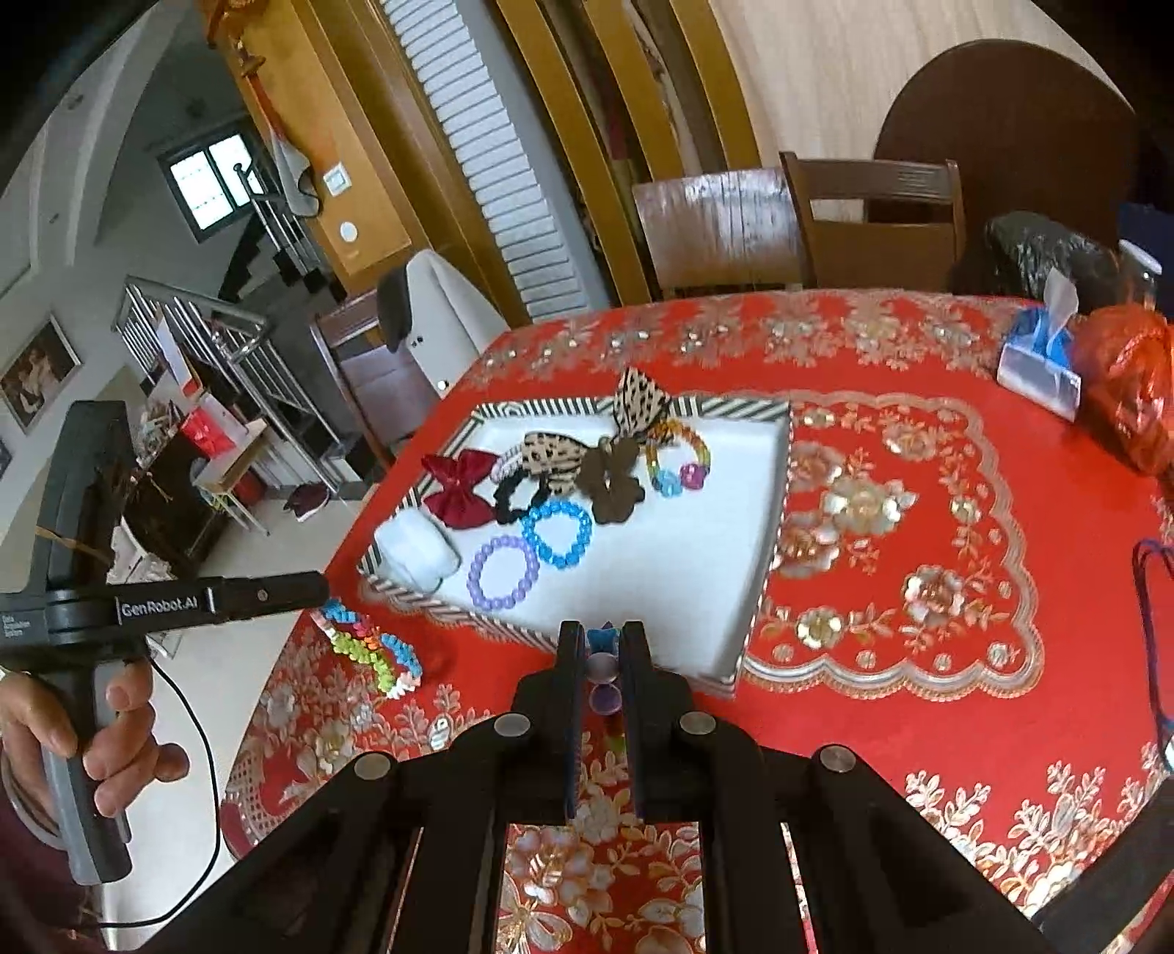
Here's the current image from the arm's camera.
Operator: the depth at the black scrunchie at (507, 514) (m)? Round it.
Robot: It's about 0.39 meters away.
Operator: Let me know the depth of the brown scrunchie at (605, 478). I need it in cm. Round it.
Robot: Somewhere near 35 centimeters.
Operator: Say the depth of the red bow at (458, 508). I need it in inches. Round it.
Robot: Looks like 15 inches.
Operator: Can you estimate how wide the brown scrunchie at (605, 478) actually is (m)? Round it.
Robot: The brown scrunchie at (605, 478): about 0.05 meters.
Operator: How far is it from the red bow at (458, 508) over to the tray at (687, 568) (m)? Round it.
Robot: I'd say 0.21 meters.
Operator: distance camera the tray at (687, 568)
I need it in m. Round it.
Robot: Roughly 0.30 meters from the viewpoint.
